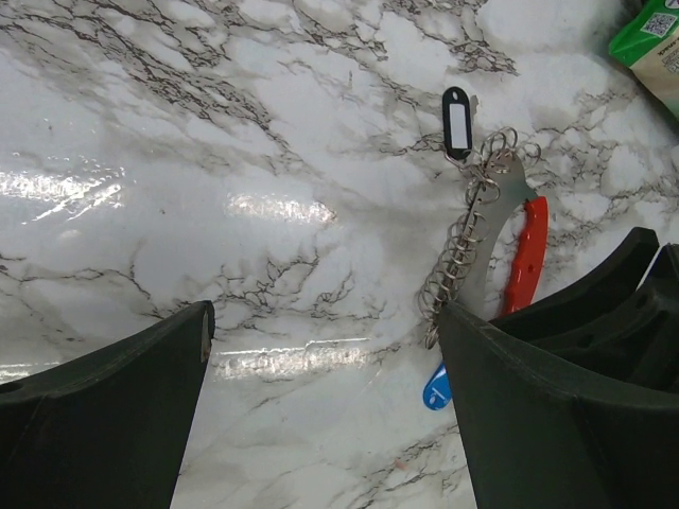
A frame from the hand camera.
Of the pair the small blue tag at pixel <434, 388> and the spot at pixel <119, 347>, the one farther out is the small blue tag at pixel <434, 388>.
Out of the curved red tag at pixel <526, 255> and the spot at pixel <633, 71>, the one further from the camera is the spot at pixel <633, 71>.
The depth of the spot at pixel <4, 329> is 6.6 inches.
Of the spot at pixel <253, 263> and the spot at pixel <63, 305>, the one farther from the camera is the spot at pixel <253, 263>.
The spot at pixel <425, 200> lies at roughly 10.8 inches from the camera.
Judging by eye, the spot at pixel <16, 82> is 6.5 inches from the camera.
